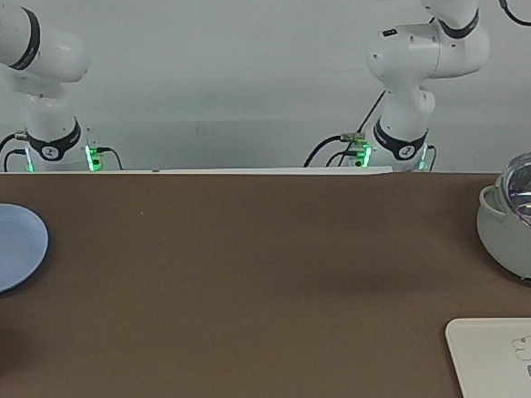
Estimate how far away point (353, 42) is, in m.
1.67
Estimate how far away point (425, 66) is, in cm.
112.8
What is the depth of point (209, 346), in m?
0.99
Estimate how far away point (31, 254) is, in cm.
109.8
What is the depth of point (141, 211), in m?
1.18
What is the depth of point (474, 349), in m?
0.99
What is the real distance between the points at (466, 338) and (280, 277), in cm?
35.4
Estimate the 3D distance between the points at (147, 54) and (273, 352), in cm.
111.3
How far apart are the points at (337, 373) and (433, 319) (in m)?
0.22
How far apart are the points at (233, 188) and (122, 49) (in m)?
0.74
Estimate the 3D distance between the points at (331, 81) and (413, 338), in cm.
107.0
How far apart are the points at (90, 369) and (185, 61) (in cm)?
110.9
